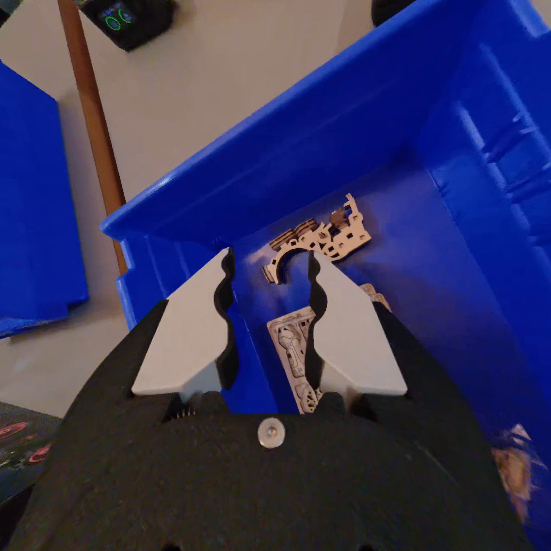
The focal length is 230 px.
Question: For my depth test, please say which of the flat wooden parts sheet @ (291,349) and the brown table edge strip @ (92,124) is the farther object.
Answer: the brown table edge strip

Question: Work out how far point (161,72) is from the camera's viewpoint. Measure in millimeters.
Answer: 250 millimeters

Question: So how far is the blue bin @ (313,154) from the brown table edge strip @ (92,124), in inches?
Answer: 12.0 inches

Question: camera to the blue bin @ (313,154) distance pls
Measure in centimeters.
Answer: 13.8 centimeters

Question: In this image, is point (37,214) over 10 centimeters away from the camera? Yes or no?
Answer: yes

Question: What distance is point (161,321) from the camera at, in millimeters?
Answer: 83 millimeters

